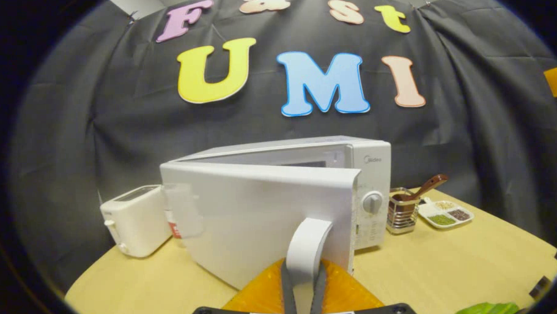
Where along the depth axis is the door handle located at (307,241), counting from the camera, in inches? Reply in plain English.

The door handle located at (307,241) lies at roughly 4.5 in from the camera.

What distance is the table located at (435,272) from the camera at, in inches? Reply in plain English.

The camera is separated from the table located at (435,272) by 9.0 in.

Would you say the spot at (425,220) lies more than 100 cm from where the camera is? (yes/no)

no

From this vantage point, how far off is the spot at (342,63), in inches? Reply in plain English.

Looking through the camera, the spot at (342,63) is about 28.9 in away.

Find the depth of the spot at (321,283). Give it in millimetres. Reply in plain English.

In this image, the depth of the spot at (321,283) is roughly 89 mm.

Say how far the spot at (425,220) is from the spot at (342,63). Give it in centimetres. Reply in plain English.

distance from the spot at (425,220) to the spot at (342,63) is roughly 76.5 cm

